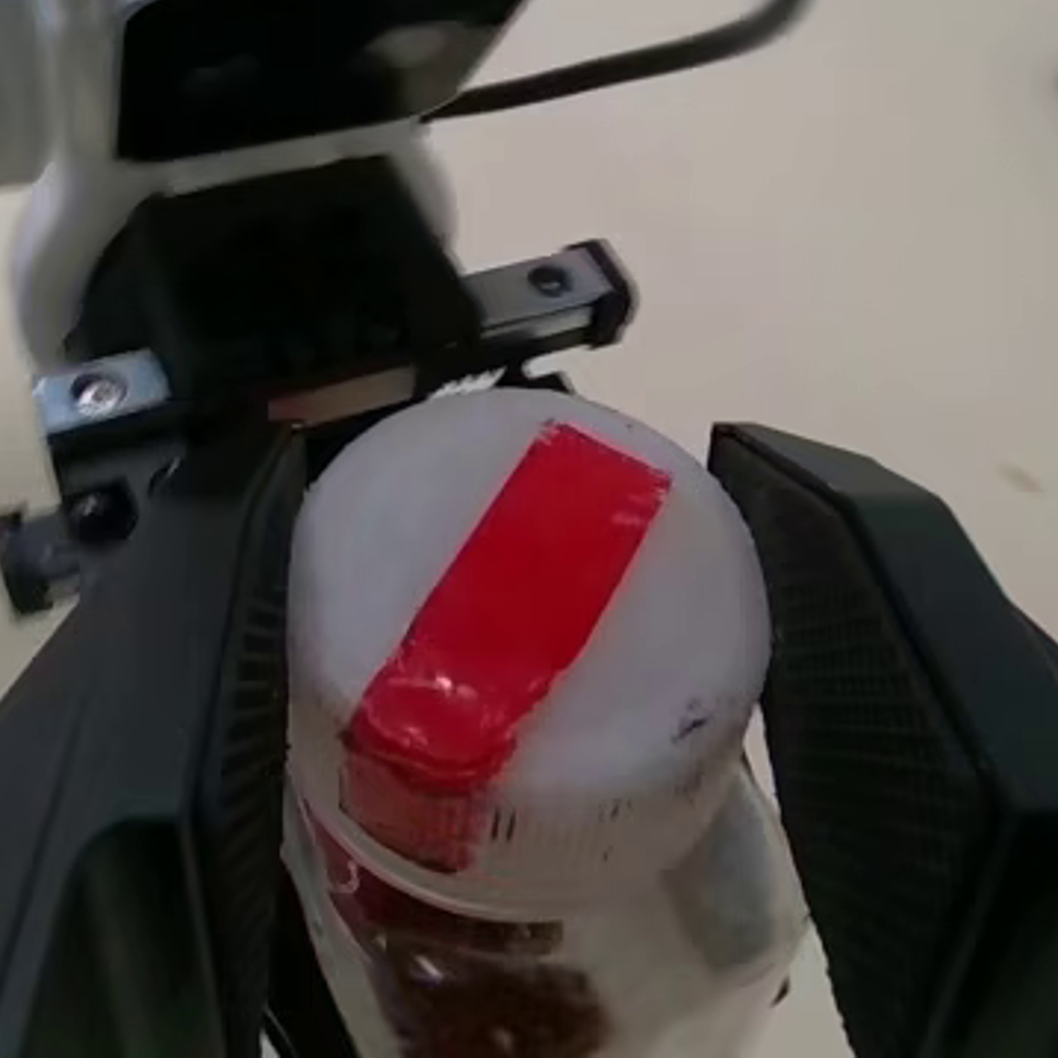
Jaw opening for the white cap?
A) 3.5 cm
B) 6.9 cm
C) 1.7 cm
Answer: A
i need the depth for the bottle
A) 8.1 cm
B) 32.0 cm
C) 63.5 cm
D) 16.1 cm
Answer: A
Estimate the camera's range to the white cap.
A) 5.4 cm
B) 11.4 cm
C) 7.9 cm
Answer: C
